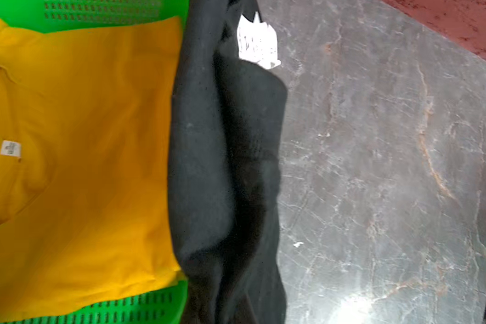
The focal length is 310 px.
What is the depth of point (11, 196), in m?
0.279
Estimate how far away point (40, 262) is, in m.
0.259
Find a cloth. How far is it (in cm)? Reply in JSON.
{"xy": [53, 235], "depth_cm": 26.8}
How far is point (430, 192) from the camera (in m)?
0.353
